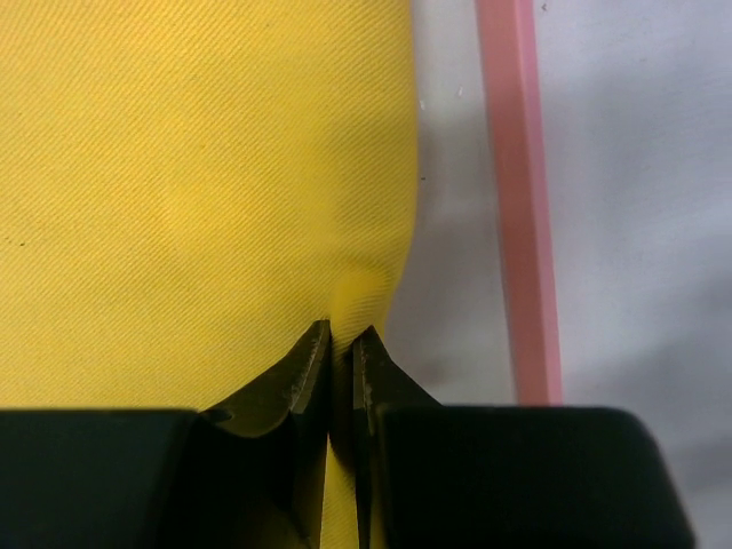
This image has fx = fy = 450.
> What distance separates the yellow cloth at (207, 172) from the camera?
Roughly 13.3 cm from the viewpoint.
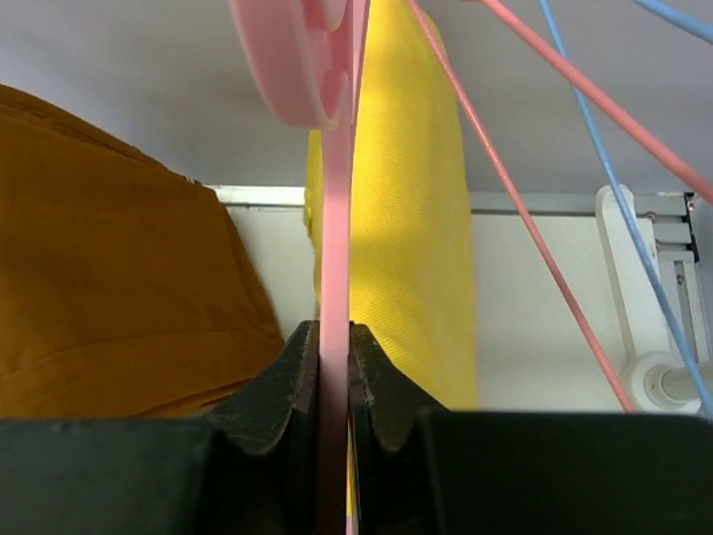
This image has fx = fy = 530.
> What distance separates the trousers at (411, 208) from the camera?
Roughly 24.6 cm from the viewpoint.
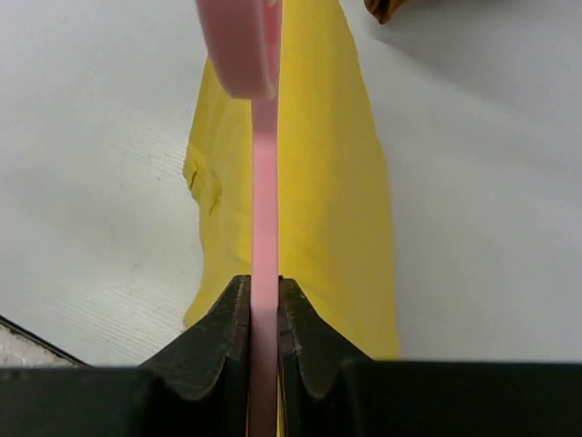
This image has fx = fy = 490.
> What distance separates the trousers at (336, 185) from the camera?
Roughly 24.1 cm from the viewpoint.
